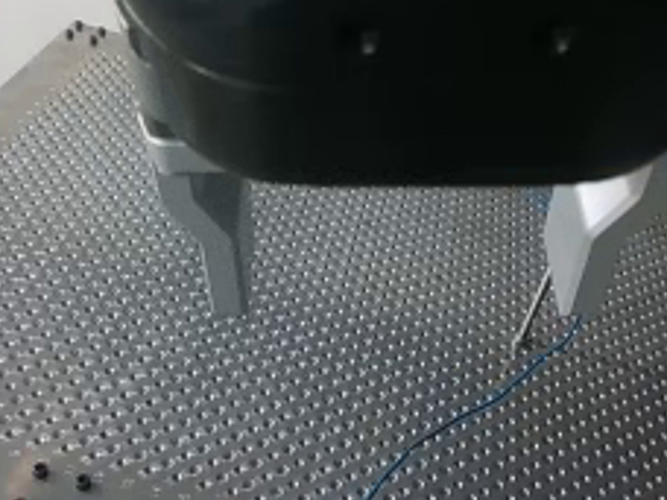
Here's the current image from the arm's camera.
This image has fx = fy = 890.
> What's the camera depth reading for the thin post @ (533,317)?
800 millimetres
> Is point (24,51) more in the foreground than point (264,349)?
no
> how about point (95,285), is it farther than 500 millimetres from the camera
yes
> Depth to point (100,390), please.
668 millimetres
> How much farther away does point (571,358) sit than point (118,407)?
149 millimetres
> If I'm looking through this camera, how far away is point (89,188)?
869 millimetres
